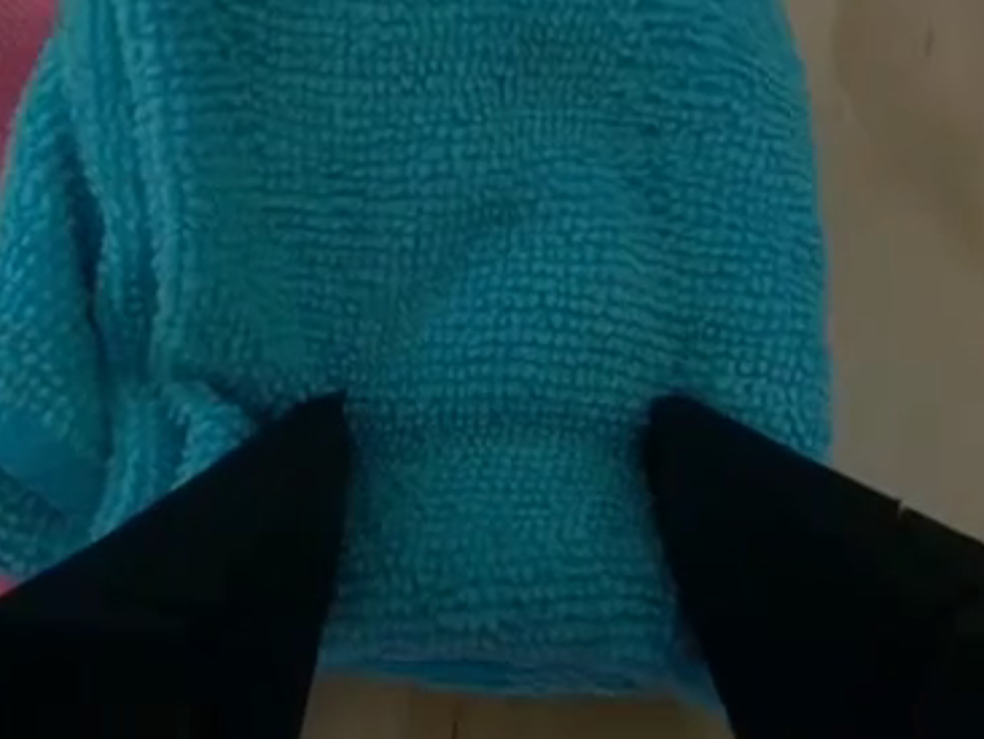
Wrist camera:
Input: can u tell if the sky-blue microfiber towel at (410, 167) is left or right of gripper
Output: For the sky-blue microfiber towel, it's left.
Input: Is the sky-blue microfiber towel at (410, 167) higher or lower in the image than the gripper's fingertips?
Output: The sky-blue microfiber towel at (410, 167) is higher in the image.
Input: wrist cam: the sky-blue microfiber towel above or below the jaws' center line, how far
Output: Roughly 32 millimeters up.
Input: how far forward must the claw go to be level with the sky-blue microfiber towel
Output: Close to 14 millimeters.
